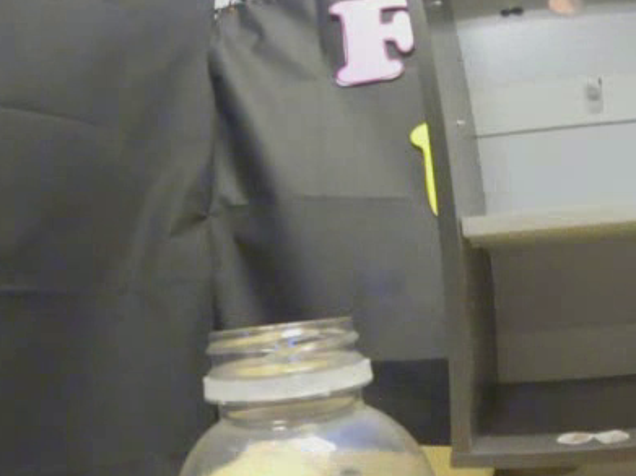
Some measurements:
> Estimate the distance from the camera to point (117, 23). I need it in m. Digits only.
1.217
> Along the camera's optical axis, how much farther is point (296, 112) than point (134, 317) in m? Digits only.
0.276
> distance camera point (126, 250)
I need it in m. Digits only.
1.099
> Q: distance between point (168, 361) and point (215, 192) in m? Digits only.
0.509
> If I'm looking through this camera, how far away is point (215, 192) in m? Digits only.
1.334
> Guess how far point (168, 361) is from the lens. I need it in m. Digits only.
1.104
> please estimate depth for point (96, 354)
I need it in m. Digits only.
0.972
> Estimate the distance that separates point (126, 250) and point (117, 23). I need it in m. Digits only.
0.708
